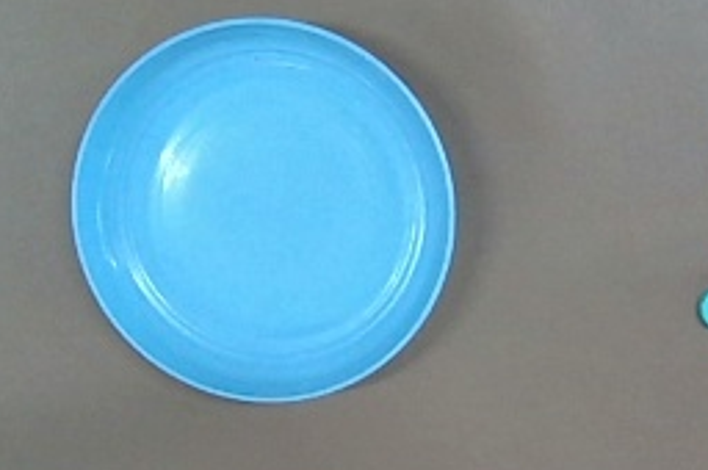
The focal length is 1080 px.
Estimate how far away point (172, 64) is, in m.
0.545
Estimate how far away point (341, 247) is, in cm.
57.0
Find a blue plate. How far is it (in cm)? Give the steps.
Pixel: (264, 203)
Endpoints: (176, 36), (349, 382)
Span in pixels = √((349 − 176)² + (382 − 36)²) = 387 px
Real span ≈ 19.8 cm
Distance from the camera = focal length × real span ÷ span in pixels = 1080 × 19.8 ÷ 387 = 55.3 cm
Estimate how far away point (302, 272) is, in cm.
57.3
